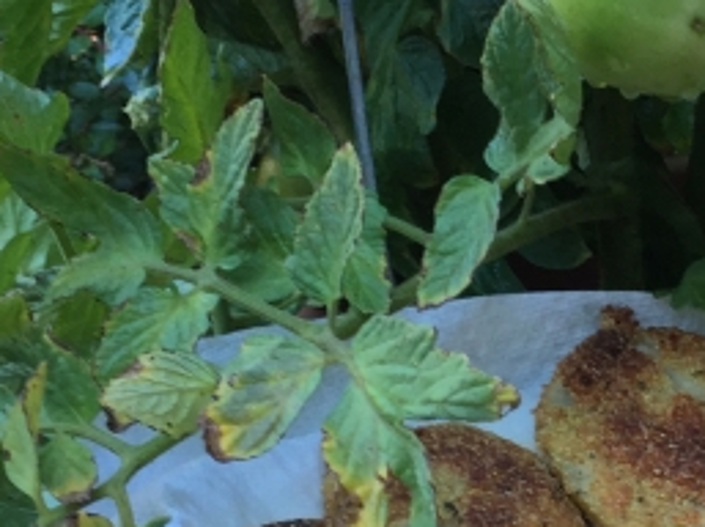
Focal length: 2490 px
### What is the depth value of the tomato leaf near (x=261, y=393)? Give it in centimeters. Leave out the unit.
50.9

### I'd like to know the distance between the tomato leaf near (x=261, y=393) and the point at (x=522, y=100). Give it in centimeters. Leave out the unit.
8.7

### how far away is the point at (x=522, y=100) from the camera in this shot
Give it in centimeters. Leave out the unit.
53.4

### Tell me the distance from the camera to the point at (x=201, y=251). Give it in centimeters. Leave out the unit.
54.6

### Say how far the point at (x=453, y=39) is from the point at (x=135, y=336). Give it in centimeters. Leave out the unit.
14.3

